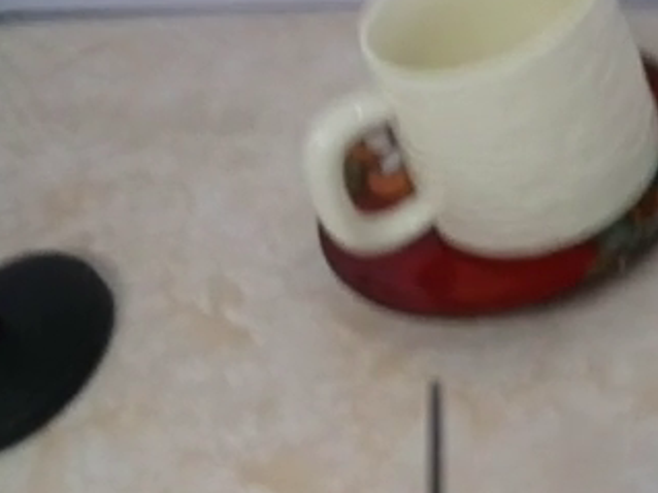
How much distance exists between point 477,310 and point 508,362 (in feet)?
0.073

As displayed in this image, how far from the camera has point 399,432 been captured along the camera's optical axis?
0.370 meters

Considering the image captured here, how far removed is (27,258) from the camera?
51.5cm

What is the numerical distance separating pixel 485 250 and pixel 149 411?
0.501 ft

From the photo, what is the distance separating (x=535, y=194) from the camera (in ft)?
1.205

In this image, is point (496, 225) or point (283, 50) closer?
point (496, 225)

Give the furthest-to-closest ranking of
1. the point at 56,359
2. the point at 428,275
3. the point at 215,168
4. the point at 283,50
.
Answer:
the point at 283,50 → the point at 215,168 → the point at 56,359 → the point at 428,275

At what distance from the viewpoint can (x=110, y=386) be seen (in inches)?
17.67

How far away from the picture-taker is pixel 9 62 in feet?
2.382

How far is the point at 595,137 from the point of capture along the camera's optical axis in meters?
0.357

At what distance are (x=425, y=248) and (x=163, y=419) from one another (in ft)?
0.414

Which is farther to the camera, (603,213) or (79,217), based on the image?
(79,217)

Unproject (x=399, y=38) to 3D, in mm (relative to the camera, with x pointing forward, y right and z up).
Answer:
(393, 26, 79)

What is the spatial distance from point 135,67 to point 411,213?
300mm

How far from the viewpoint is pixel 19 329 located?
1.555 ft

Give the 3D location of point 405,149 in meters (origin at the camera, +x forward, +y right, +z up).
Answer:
(0.384, 0.028, 0.035)

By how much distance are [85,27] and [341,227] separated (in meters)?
0.391

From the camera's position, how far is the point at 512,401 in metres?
0.359

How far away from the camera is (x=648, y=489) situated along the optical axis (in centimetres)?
31.4

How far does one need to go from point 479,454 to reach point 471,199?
9.3 centimetres

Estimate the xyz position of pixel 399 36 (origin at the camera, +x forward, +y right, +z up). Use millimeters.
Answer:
(394, 26, 79)

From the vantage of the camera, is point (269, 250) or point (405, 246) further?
point (269, 250)

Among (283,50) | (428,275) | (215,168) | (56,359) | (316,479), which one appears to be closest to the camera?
(316,479)
